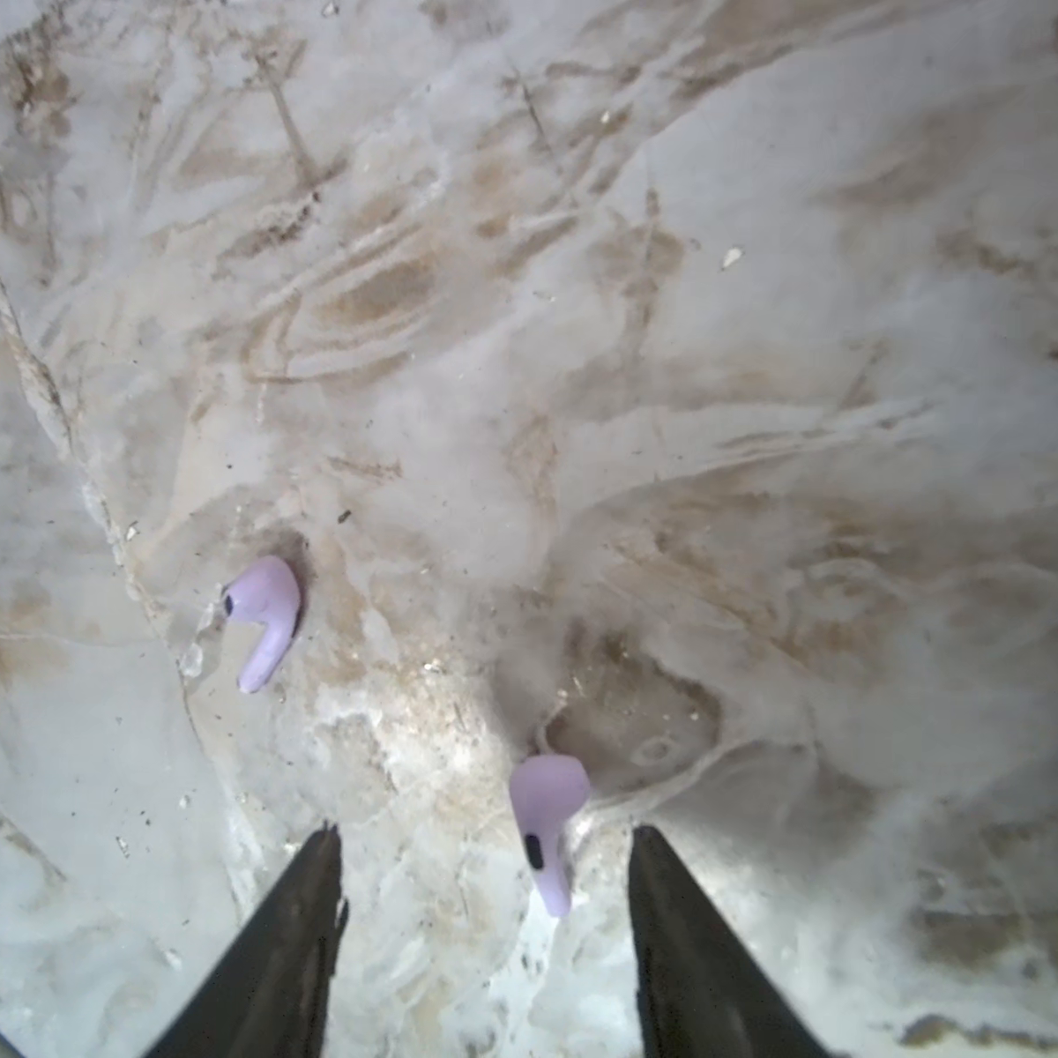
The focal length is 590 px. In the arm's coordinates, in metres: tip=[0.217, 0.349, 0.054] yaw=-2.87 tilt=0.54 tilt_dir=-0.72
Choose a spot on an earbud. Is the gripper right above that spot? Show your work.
Earbud: pixel (544, 826)
Where the gripper would land: (524, 782)
Error right in the image ≈ 0.004 m
Error up in the image ≈ -0.007 m
Image right, in the arm's axes = (cos(yaw), sin(yaw)) = (cos(-2.87), sin(-2.87)) = (-0.963, -0.268)
Image up, in the arm's axes = (-sin(yaw), cos(yaw)) = (0.268, -0.963)
Move = error right × image right + error up × image up = 0.004 × (-0.963, -0.268) + (-0.007) × (0.268, -0.963) = (-0.006, 0.006) m
New position = tip + move = (0.217, 0.349) + (-0.006, 0.006) = (0.211, 0.355) m
Distance to move = √((-0.006)² + 0.006²) = 0.008 m
Lined up (within 0.02 m)? 0.008 < 0.02, so yes
